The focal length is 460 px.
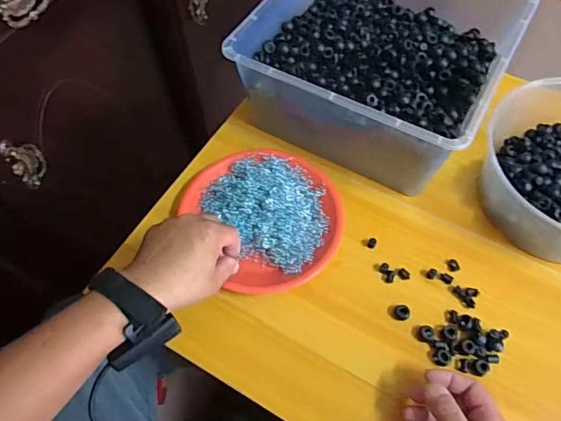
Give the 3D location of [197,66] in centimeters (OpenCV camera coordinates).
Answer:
(-14.1, -24.5, 78.2)

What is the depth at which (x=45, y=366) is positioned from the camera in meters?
0.355

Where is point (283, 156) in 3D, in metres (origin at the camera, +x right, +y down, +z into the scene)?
(0.004, -0.070, 0.599)

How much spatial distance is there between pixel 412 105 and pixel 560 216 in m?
0.211

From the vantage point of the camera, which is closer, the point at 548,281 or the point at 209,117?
the point at 548,281

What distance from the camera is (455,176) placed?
0.610 m

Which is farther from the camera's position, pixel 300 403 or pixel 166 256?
pixel 300 403

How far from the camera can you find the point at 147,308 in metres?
0.384

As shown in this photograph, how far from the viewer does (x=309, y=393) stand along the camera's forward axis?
0.477m

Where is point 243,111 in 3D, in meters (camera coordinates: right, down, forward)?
(-0.053, -0.141, 0.654)

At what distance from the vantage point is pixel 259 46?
595 mm

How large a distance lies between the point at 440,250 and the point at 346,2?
14.92 inches

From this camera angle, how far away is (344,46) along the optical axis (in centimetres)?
60.6

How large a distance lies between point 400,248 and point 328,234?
9.0cm

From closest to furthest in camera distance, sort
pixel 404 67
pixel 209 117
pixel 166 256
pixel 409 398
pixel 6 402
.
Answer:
pixel 6 402, pixel 166 256, pixel 409 398, pixel 404 67, pixel 209 117

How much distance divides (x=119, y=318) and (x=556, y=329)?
0.450 m

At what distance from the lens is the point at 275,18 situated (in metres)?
0.610

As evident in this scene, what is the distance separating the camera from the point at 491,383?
0.478 metres

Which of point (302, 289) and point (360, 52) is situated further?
point (360, 52)

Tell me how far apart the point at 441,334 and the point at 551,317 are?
12.4cm

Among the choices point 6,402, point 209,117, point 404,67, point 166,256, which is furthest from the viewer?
point 209,117

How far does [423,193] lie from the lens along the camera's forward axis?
59.6cm

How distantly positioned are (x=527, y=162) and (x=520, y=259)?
121 mm
